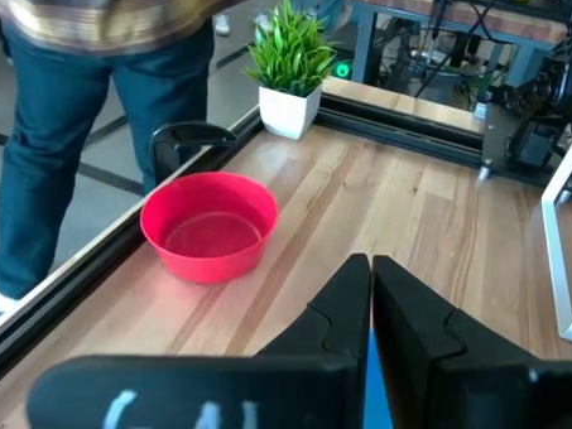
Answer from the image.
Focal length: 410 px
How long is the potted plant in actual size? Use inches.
6.0 inches
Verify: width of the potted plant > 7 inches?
no
